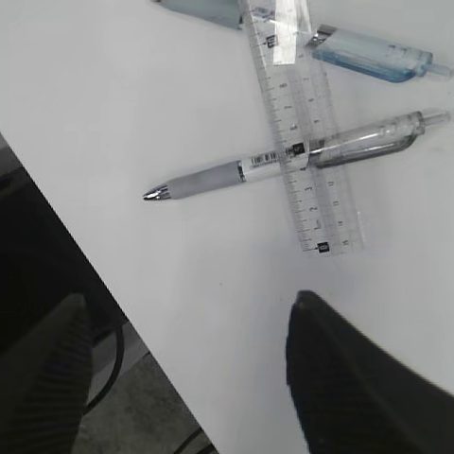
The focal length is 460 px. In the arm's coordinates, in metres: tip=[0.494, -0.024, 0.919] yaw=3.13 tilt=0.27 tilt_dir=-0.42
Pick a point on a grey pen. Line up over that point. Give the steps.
Grey pen: at (284, 159)
Going straight down, the gripper lands at: (241, 185)
Error right in the image ≈ 0.021 m
Error up in the image ≈ 0.014 m
Image right, in the arm's axes = (cos(yaw), sin(yaw)) = (cos(3.13), sin(3.13)) = (-1.000, 0.012)
Image up, in the arm's axes = (-sin(yaw), cos(yaw)) = (-0.012, -1.000)
Move = error right × image right + error up × image up = 0.021 × (-1.000, 0.012) + 0.014 × (-0.012, -1.000) = (-0.021, -0.014) m
Target = tip + move = (0.494, -0.024) + (-0.021, -0.014) = (0.473, -0.038) m
Length of the move = √((-0.021)² + (-0.014)²) = 0.025 m
Already lined up (within 0.02 m)? 0.025 ≥ 0.02, so no
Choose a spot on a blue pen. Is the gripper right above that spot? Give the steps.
Blue pen: at (378, 56)
Going straight down, the gripper lands at: (241, 185)
Error right in the image ≈ 0.058 m
Error up in the image ≈ 0.061 m
Image right, in the arm's axes = (cos(yaw), sin(yaw)) = (cos(3.13), sin(3.13)) = (-1.000, 0.012)
Image up, in the arm's axes = (-sin(yaw), cos(yaw)) = (-0.012, -1.000)
Move = error right × image right + error up × image up = 0.058 × (-1.000, 0.012) + 0.061 × (-0.012, -1.000) = (-0.059, -0.060) m
Target = tip + move = (0.494, -0.024) + (-0.059, -0.060) = (0.435, -0.084) m
Length of the move = √((-0.059)² + (-0.060)²) = 0.084 m
Lined up (within 0.02 m)? 0.084 ≥ 0.02, so no
